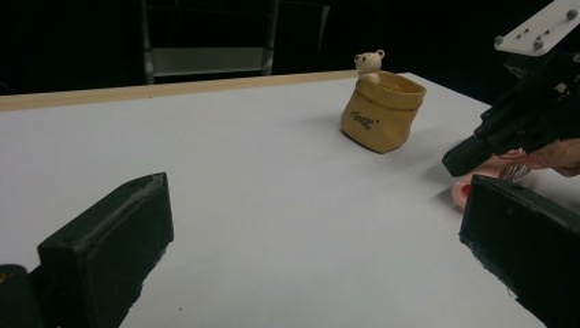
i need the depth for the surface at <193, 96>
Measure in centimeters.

41.5 centimeters.

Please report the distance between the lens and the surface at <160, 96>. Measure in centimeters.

39.9 centimeters.

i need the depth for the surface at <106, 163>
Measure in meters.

0.262 meters.

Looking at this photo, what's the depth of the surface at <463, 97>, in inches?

25.0 inches.

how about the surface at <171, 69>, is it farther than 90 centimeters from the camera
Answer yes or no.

Yes.

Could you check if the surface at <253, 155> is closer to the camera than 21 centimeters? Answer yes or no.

No.

